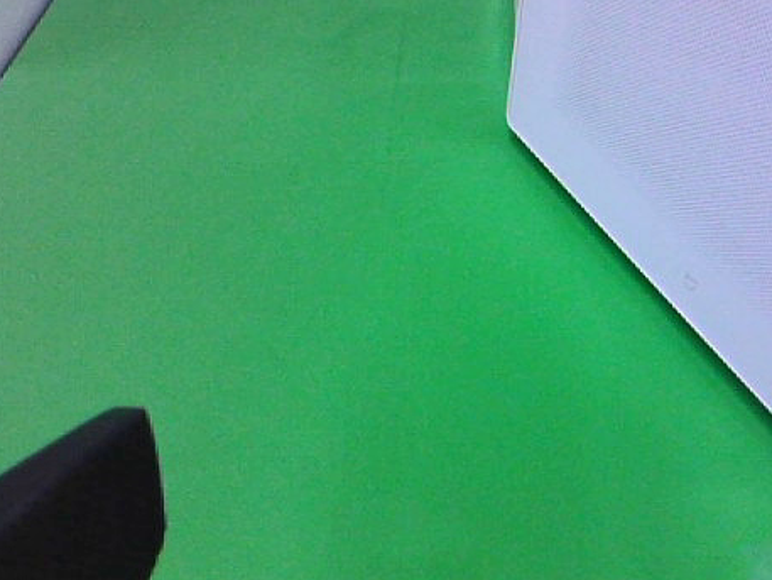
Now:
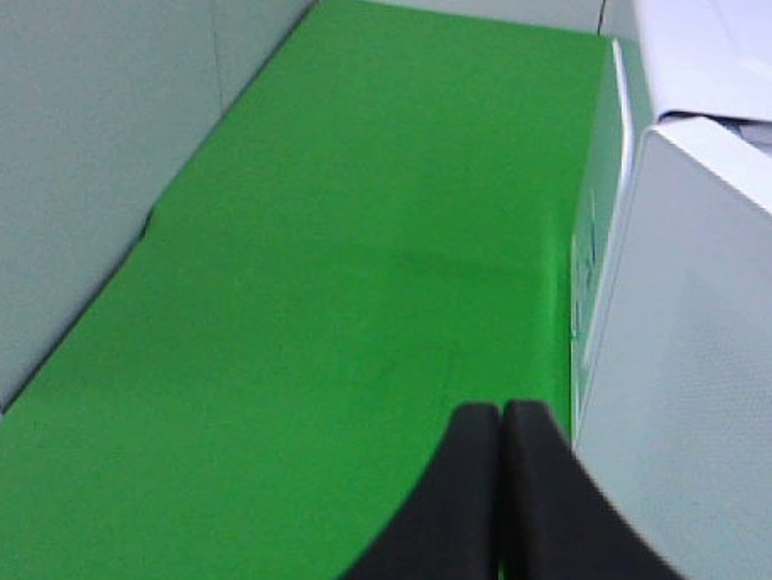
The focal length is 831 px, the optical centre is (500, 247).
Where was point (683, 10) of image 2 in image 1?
out of view
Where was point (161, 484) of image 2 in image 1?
[156, 126]
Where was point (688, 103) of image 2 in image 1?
out of view
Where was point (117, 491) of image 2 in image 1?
[118, 133]
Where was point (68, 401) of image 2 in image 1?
[57, 69]
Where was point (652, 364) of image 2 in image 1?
out of view
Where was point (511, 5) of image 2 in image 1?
out of view
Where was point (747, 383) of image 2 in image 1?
out of view
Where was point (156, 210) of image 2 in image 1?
out of view
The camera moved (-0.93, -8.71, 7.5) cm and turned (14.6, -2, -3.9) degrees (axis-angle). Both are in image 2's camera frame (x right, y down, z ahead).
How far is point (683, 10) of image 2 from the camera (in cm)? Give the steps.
In image 1: out of view, so can't triangulate
Depth: about 45.2 cm
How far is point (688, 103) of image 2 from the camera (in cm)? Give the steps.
In image 1: out of view, so can't triangulate
Depth: about 35.9 cm
